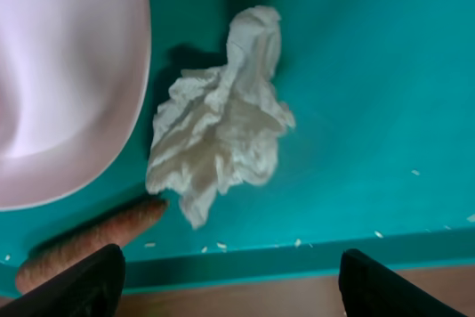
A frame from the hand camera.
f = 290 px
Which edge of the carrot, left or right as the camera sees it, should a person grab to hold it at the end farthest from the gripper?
Left
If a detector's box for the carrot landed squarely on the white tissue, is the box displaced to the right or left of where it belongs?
Right
